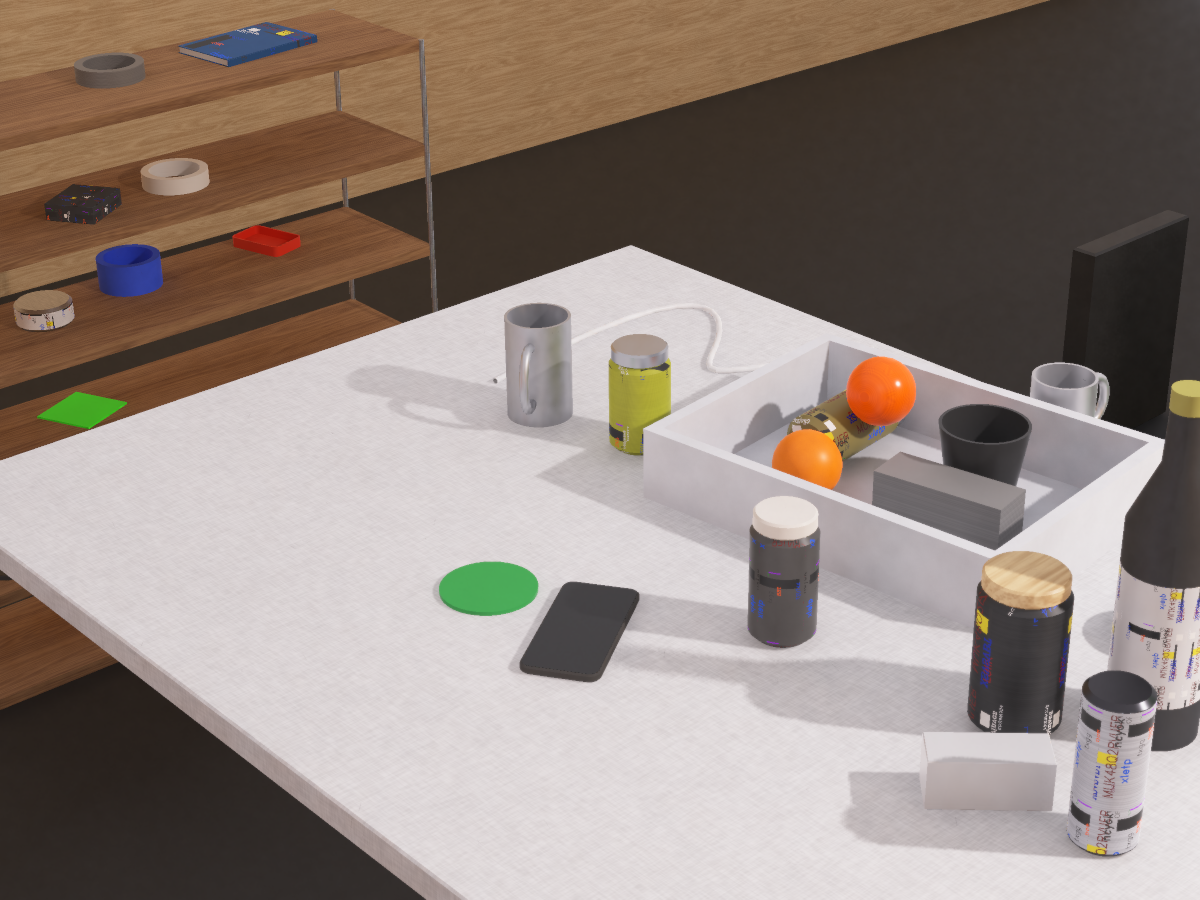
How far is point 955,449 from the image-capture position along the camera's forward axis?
6.487 ft

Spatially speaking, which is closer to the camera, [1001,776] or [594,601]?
[1001,776]

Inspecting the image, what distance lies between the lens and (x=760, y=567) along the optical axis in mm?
1776

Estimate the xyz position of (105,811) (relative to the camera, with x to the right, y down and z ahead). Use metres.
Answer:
(-0.685, 0.501, 2.901)

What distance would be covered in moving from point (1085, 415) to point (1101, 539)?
6.19 inches

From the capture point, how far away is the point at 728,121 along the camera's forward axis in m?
5.597

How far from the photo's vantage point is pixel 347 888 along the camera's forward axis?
2.745 m

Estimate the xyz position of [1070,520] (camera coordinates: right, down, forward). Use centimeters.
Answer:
(42.0, 6.3, 186.9)

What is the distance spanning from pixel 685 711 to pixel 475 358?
0.741 metres

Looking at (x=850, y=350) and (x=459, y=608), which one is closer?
(x=459, y=608)

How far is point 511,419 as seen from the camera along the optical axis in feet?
7.264

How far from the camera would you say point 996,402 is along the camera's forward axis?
2.088 metres

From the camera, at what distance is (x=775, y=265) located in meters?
4.674

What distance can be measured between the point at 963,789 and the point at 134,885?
1.500m

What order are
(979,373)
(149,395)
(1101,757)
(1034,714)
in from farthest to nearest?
(979,373) → (149,395) → (1034,714) → (1101,757)

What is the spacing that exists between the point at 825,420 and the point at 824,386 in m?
0.166

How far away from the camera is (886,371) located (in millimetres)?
2043

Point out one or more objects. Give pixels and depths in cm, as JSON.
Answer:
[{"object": "block", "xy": [950, 499], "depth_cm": 193.6}]
